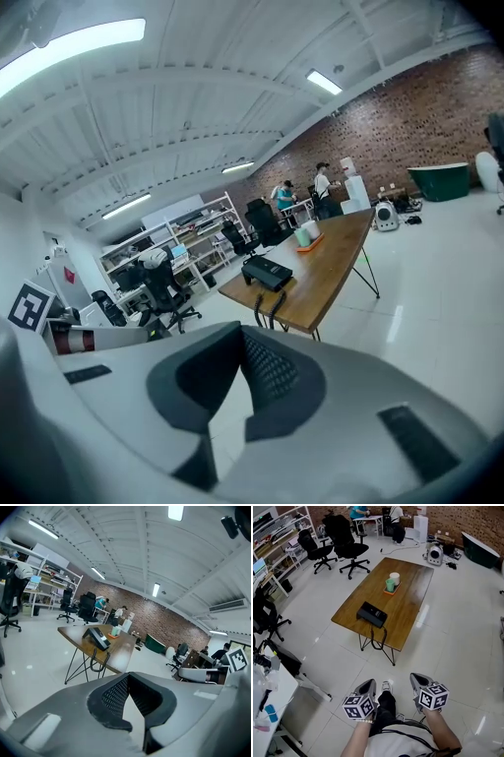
the telephone at [268, 272] depth - 1.9 feet
pixel [168, 277] range from camera - 5.8 feet
pixel [172, 133] observed depth - 6.0 feet
depth excess of pixel [300, 168] over pixel [267, 229] - 4.3 feet
pixel [178, 305] vs pixel [123, 300] nearer - pixel [178, 305]
